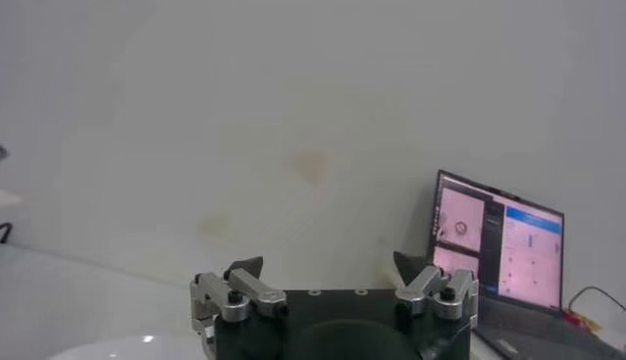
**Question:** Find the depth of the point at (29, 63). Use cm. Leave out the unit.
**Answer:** 59.4

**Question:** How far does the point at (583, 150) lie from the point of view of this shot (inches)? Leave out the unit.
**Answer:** 31.8

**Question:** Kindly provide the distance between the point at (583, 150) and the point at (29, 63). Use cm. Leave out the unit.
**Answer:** 123.7

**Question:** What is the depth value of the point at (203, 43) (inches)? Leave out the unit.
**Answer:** 24.6

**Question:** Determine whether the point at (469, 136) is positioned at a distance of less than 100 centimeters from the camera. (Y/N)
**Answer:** Y

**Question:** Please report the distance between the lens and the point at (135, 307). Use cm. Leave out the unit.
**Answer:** 53.8

